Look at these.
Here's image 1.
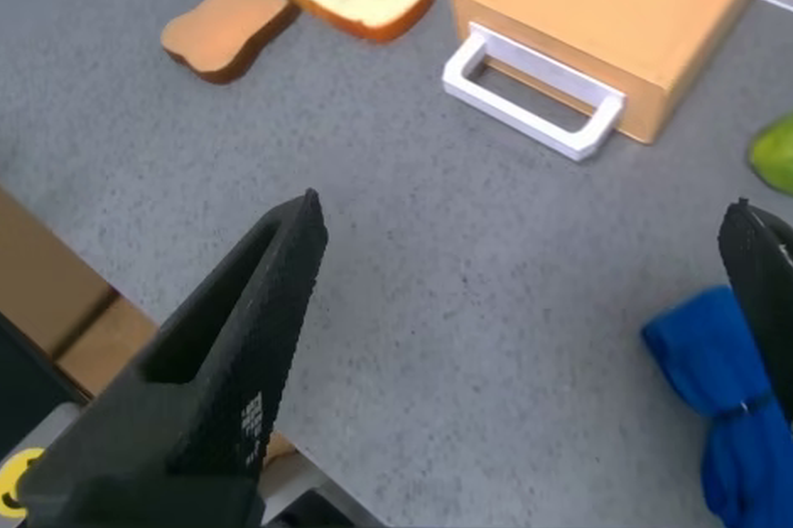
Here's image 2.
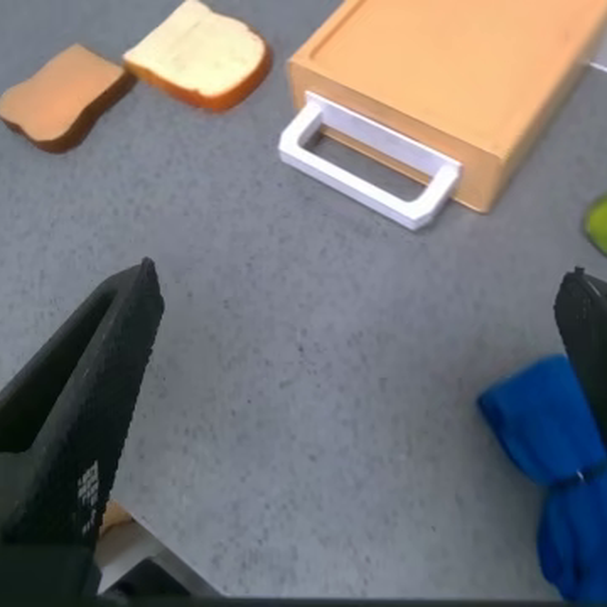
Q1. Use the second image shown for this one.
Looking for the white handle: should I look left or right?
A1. right

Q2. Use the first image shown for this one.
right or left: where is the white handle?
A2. right

